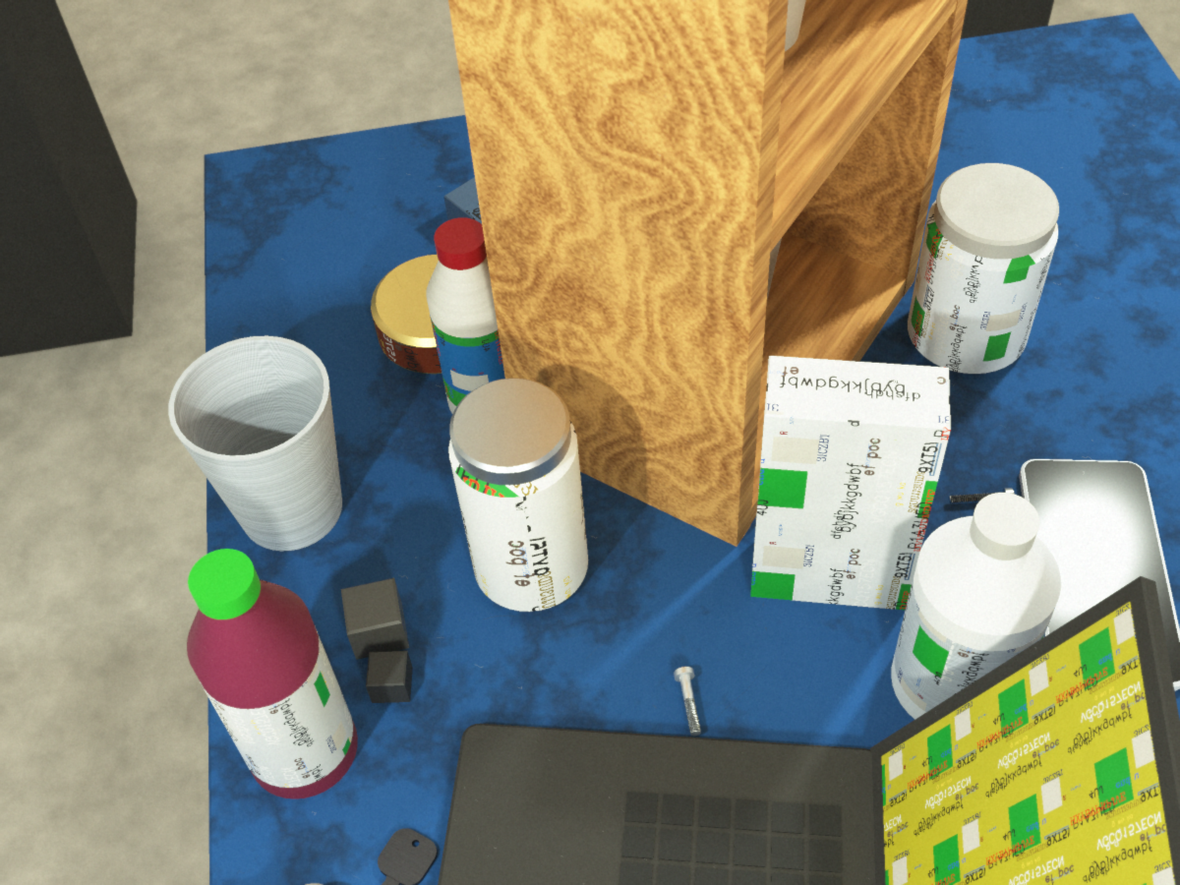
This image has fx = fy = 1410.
Question: What's the z-distance of the cup located at (257,417) from the camera? No need to be exact. Tell me briefly.
Answer: About 858 millimeters from the camera.

Question: Given pixel (1137,124) and pixel (915,636), return the one closer to the camera. Answer in a sentence.
Answer: Pixel (915,636) is nearer the lens.

Question: I'm checking: the key located at (406,857) further than 500 millimeters from the camera?
Answer: yes

